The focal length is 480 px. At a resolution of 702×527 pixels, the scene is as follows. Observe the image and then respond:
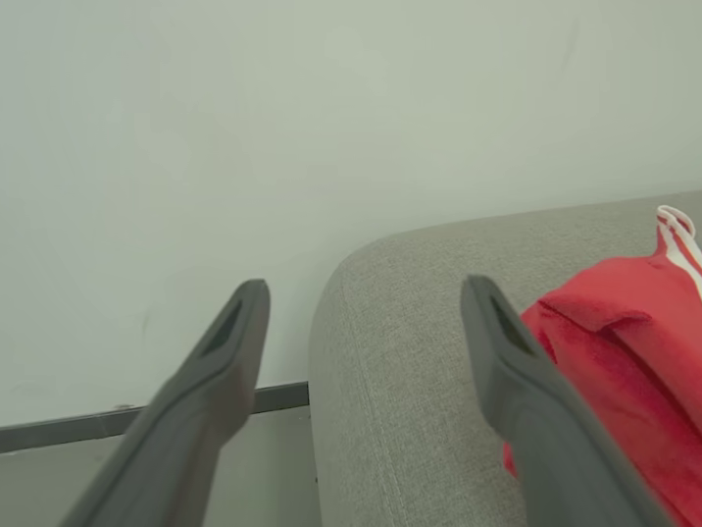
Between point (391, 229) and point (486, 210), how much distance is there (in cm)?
11.4

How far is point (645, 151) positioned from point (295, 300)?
17.51 inches

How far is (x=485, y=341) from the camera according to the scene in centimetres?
8.6

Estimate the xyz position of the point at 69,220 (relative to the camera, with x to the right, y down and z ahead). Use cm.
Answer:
(-29.6, -4.6, 50.0)

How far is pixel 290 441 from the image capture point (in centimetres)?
65.7

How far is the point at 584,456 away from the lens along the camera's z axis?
0.212ft

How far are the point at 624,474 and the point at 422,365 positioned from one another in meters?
0.234

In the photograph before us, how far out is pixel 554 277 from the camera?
337 millimetres

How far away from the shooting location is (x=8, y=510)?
1.891 feet

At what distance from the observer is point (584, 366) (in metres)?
0.159

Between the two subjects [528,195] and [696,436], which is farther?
[528,195]

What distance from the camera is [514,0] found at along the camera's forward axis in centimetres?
45.7

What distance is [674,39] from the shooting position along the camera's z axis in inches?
19.68

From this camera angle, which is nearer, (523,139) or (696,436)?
(696,436)

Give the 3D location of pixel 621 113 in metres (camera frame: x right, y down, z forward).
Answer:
(0.294, -0.163, 0.536)

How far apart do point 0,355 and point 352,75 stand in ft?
1.749

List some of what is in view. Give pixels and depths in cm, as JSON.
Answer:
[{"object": "seat", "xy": [417, 473], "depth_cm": 24.2}]

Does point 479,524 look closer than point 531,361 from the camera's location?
No
